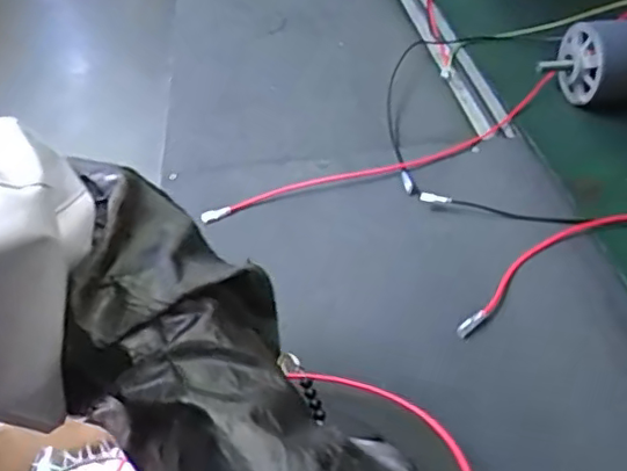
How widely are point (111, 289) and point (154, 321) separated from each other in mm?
23

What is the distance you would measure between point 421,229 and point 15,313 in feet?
1.208

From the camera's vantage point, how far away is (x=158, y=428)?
0.866ft

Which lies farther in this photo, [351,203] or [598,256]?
[351,203]

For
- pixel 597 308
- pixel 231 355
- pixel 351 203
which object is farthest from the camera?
pixel 351 203

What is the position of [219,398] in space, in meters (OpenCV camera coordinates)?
(-0.036, 0.063, 0.264)

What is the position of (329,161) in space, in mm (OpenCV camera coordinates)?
(15, -66, 605)

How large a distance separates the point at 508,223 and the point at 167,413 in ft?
1.198

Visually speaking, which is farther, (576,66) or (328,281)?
(576,66)

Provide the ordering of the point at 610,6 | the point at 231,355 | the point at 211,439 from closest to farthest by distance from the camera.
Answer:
the point at 211,439 < the point at 231,355 < the point at 610,6

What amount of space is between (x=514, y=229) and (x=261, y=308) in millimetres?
285

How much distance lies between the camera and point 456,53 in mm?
761

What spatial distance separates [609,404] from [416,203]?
222 mm

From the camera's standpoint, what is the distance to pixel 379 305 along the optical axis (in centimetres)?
52.8

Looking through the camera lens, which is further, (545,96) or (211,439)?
(545,96)

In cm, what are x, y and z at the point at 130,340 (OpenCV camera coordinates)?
(-7.5, 4.3, 27.9)

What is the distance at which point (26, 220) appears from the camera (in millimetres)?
229

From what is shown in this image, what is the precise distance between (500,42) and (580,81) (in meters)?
0.166

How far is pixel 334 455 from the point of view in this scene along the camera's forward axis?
0.261 m

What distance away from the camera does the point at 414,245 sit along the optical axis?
55.1cm

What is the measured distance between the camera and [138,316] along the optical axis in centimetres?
27.6

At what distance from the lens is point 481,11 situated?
1.042 meters

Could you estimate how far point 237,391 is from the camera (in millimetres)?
271
